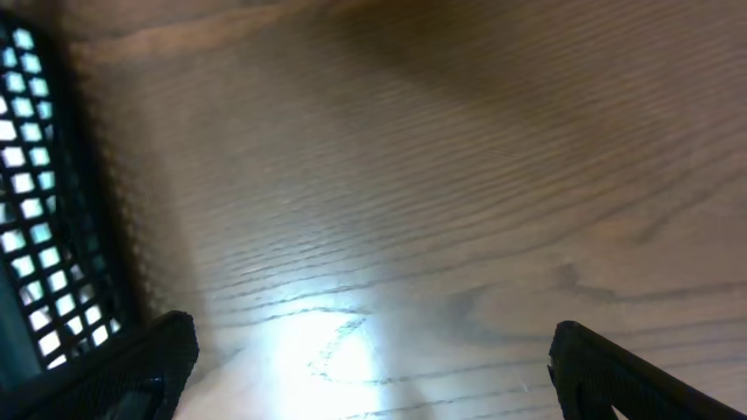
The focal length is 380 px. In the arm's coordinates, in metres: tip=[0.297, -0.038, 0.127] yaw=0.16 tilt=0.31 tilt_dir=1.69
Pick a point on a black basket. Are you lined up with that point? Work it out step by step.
Black basket: pixel (68, 307)
Going straight down, the gripper lands at: (367, 237)
Offset right in the picture ≈ -0.147 m
Offset up in the picture ≈ -0.026 m
Picture right, in the arm's axes = (cos(yaw), sin(yaw)) = (cos(0.16), sin(0.16)) = (0.987, 0.159)
Picture up, in the arm's axes = (-sin(yaw), cos(yaw)) = (-0.159, 0.987)
Move = offset right * picture right + offset up * picture up = -0.147 * (0.987, 0.159) + (-0.026) * (-0.159, 0.987) = (-0.141, -0.049) m
Target = tip + move = (0.297, -0.038) + (-0.141, -0.049) = (0.156, -0.087) m
Distance to move = sqrt((-0.141)^2 + (-0.049)^2) = 0.149 m
Lined up (within 0.02 m)? 0.149 >= 0.02, so no
